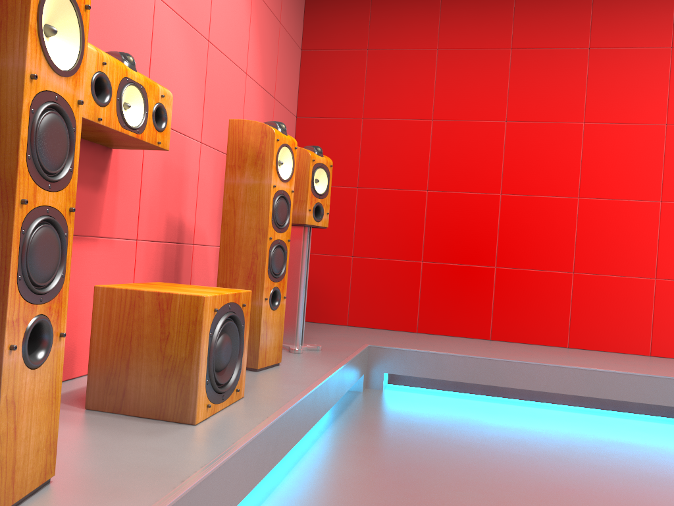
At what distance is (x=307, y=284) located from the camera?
3017 millimetres

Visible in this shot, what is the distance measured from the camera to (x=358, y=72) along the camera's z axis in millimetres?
4227

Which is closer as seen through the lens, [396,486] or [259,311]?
[396,486]

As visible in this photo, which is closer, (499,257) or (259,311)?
(259,311)

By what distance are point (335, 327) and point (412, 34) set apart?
2142 millimetres

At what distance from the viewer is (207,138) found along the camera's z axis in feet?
9.59

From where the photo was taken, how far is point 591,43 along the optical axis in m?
3.88

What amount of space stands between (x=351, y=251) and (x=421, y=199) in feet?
2.04

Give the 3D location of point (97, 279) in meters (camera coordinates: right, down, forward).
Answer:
(-0.88, 0.10, 2.13)

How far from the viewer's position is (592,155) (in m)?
3.87

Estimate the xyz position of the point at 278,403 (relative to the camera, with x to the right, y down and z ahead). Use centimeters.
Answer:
(-19, 49, 191)

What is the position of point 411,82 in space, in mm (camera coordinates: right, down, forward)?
(526, -1208, 4144)

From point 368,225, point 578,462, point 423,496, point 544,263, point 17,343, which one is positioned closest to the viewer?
point 17,343

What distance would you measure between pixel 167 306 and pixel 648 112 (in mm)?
3473

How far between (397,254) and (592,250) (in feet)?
4.21

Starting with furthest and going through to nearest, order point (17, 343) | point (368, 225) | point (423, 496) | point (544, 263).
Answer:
point (368, 225), point (544, 263), point (423, 496), point (17, 343)

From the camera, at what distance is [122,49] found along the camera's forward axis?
218cm

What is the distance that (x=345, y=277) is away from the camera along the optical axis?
4215mm

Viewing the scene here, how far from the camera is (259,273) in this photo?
7.86 ft

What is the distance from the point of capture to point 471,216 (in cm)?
403

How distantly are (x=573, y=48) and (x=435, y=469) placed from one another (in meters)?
3.06

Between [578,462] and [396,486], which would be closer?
[396,486]

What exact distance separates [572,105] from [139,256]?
2993 millimetres
